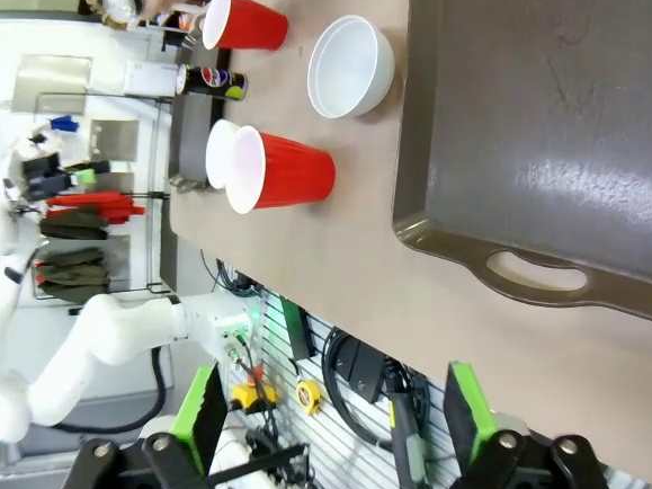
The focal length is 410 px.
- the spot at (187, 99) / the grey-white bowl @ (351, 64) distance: 658 millimetres.
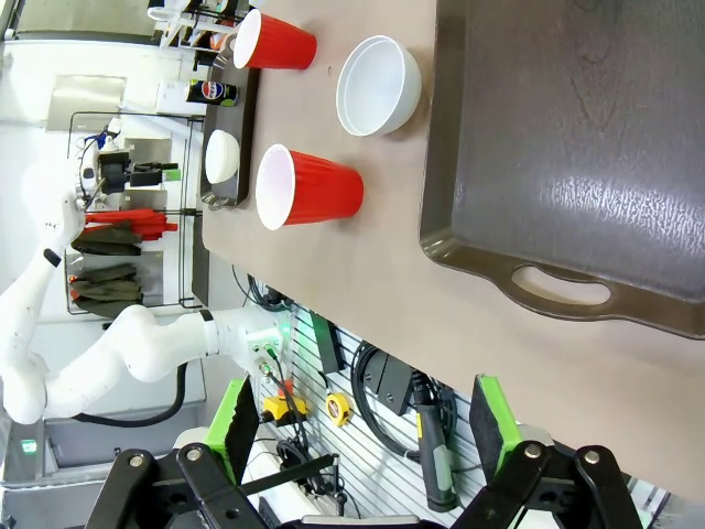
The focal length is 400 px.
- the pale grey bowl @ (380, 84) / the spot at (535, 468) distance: 446 millimetres.
